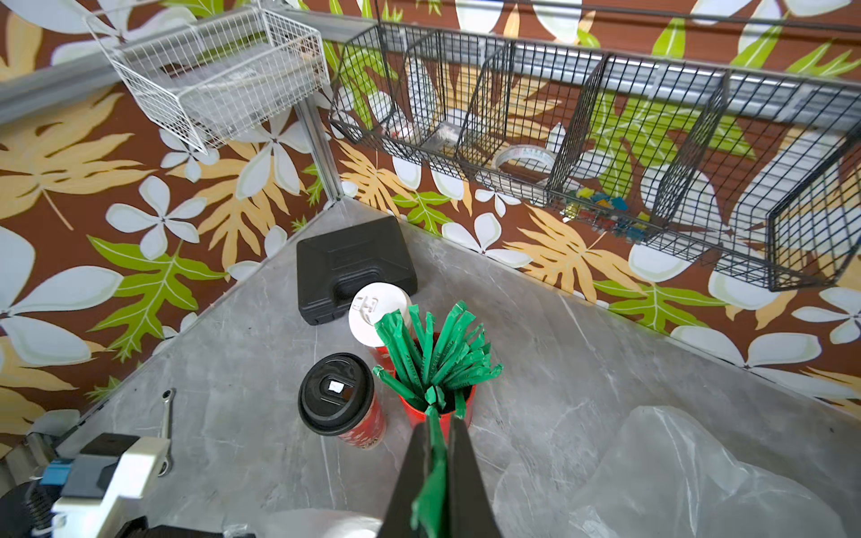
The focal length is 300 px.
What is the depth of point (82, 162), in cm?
45.2
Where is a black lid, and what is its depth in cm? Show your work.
Pixel: (336, 389)
Opposite edges: (308, 371), (363, 416)
Apparent size = sqrt((363 - 308)^2 + (416 - 371)^2) = 71 px
Actual size: about 8.2 cm
Depth = focal length * actual size / apparent size = 300 * 8.2 / 71 = 34.6 cm
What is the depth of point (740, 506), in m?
0.365
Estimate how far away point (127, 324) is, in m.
0.581
